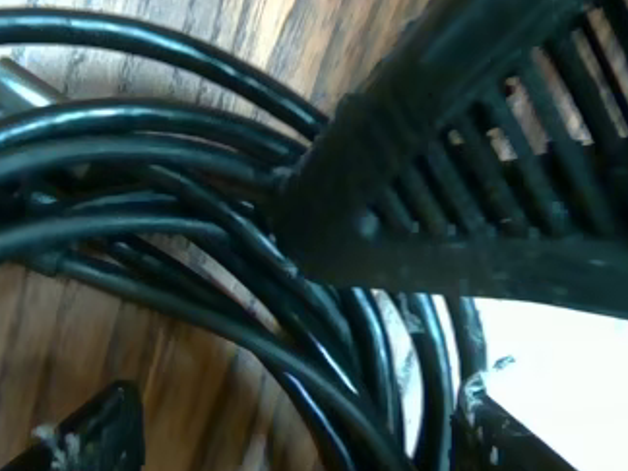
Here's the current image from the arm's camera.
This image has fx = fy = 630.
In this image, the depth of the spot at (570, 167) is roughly 68 mm.
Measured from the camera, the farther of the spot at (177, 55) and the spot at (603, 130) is the spot at (177, 55).
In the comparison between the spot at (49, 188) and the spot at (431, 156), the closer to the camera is the spot at (431, 156).
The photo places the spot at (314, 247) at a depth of 92 mm.
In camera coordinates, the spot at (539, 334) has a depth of 131 mm.
